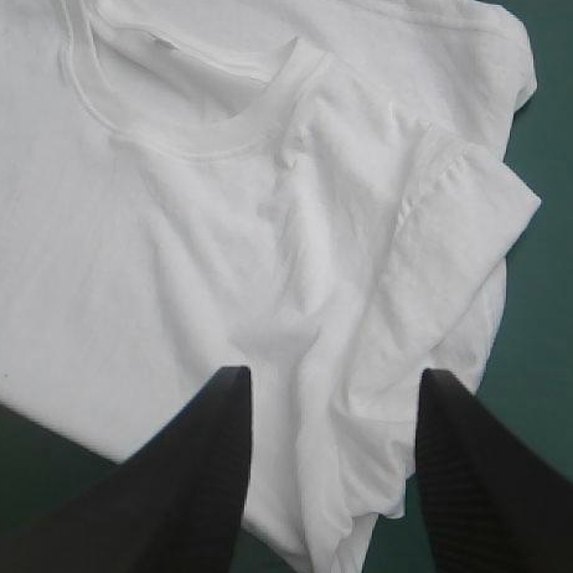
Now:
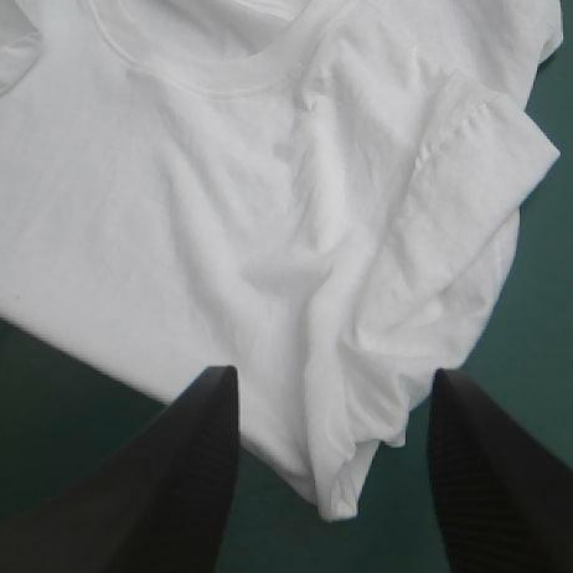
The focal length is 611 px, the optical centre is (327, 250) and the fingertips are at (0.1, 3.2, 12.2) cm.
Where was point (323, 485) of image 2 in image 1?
[321, 564]
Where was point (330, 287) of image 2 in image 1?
[319, 349]
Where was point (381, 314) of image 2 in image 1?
[371, 376]
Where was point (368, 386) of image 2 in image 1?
[362, 454]
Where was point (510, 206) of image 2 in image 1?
[495, 257]
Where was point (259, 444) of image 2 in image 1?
[255, 522]
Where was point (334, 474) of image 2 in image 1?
[332, 552]
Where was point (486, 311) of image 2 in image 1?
[479, 368]
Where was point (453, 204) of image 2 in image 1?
[437, 257]
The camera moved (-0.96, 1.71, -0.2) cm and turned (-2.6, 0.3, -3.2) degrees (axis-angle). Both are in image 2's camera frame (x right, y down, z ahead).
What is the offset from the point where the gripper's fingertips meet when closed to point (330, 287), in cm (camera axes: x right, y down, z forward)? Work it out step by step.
Match in image 1: (319, 349)
Lens distortion: small
With the camera's turn undone = (319, 349) rotated by (2.6, -0.3, 3.2) degrees = (311, 320)
Parallax in y = 320 − 287 = 33 px
Pixels from centre = 320 − 250 = 70 px
Depth = (focal length × move down − pixels from centre × move ahead) ÷ parallax = (611 × 1.71 − 70 × (-0.2)) ÷ 33 = (1044.81 − (-14)) ÷ 33 = 1058.81 ÷ 33 = 32.1 cm
Right of the camera = (x − centre x) × depth ÷ focal length = (330 − 327) × 32.1 ÷ 611 = 0.2 cm
Down from the camera = (y − centre y) × depth ÷ focal length = (287 − 250) × 32.1 ÷ 611 = 1.9 cm
Offset = (right, down, depth) − fingertips = (0.2, 1.9, 32.1) − (0.1, 3.2, 12.2) = (0.1, -1.3, 19.9) cm
Between the fingers? no
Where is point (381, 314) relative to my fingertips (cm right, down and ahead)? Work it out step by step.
Match in image 1: (371, 376)
Lens distortion: small
With the camera's turn undone = (371, 376) rotated by (2.6, -0.3, 3.2) degrees = (361, 349)
Parallax in y = 349 − 314 = 35 px
Pixels from centre = 349 − 250 = 99 px
Depth = (focal length × move down − pixels from centre × move ahead) ÷ parallax = (611 × 1.71 − 99 × (-0.2)) ÷ 35 = (1044.81 − (-19.8)) ÷ 35 = 1064.61 ÷ 35 = 30.4 cm
Right of the camera = (x − centre x) × depth ÷ focal length = (381 − 327) × 30.4 ÷ 611 = 2.7 cm
Down from the camera = (y − centre y) × depth ÷ focal length = (314 − 250) × 30.4 ÷ 611 = 3.2 cm
Offset = (right, down, depth) − fingertips = (2.7, 3.2, 30.4) − (0.1, 3.2, 12.2) = (2.6, 0.0, 18.2) cm
Between the fingers? no
